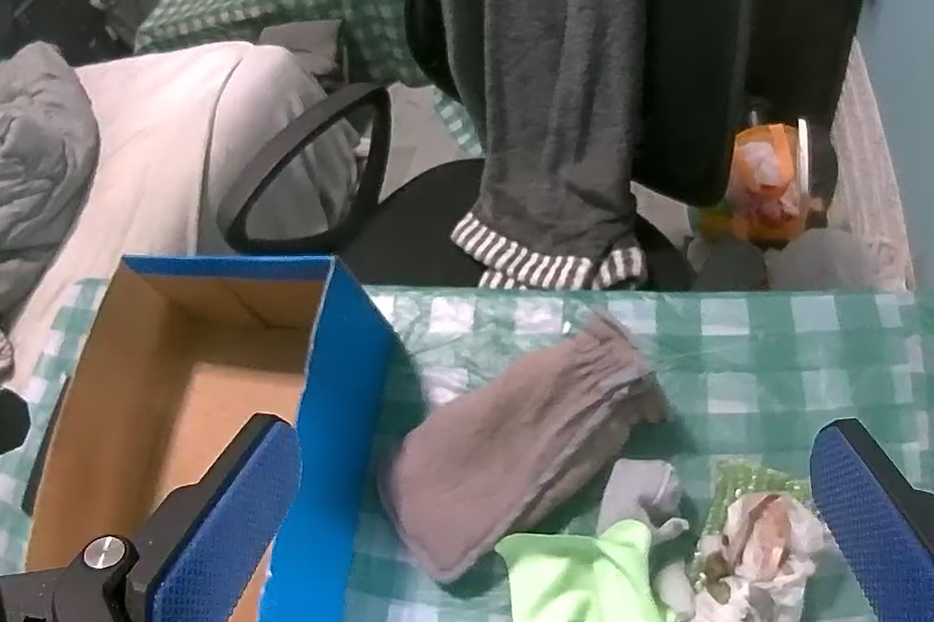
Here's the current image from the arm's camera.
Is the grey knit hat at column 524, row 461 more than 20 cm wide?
no
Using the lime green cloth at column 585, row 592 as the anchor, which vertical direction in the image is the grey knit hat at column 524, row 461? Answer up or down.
up
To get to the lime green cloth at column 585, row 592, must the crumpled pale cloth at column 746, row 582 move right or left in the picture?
left
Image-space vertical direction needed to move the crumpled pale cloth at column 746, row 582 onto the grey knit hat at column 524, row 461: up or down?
up
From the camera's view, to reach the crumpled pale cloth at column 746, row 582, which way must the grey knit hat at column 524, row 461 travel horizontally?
right
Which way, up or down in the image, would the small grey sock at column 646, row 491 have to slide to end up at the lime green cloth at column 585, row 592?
down
